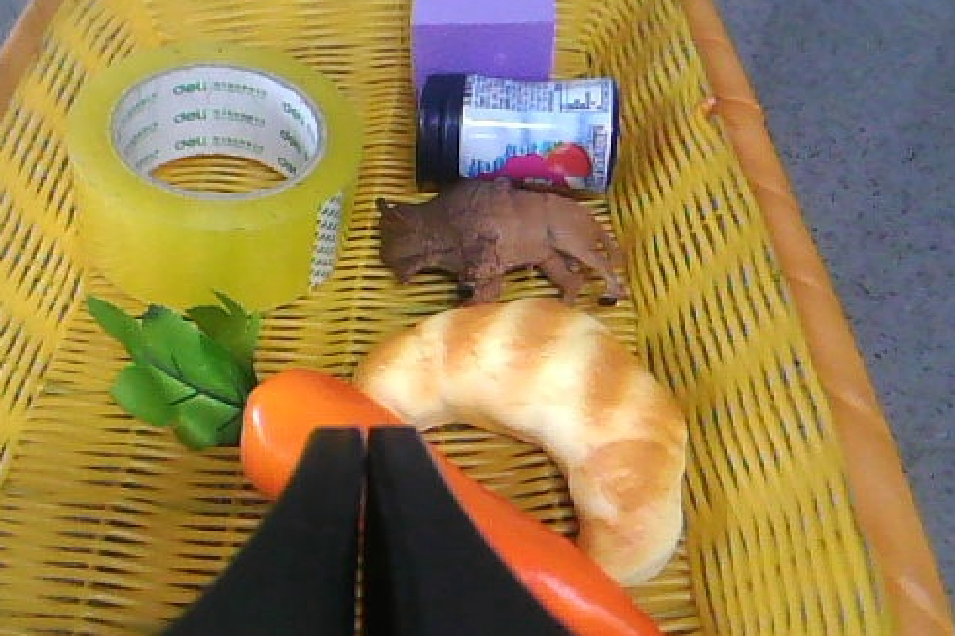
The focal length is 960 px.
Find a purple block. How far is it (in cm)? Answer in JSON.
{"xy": [483, 8], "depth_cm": 40.0}
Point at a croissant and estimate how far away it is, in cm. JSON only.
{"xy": [545, 386], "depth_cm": 29.4}
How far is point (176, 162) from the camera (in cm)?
42.7
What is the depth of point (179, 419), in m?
0.303
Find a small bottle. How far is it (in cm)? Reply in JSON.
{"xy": [514, 131], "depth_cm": 37.9}
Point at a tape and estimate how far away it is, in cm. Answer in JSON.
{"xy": [216, 170], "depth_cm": 42.4}
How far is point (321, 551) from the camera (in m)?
0.083
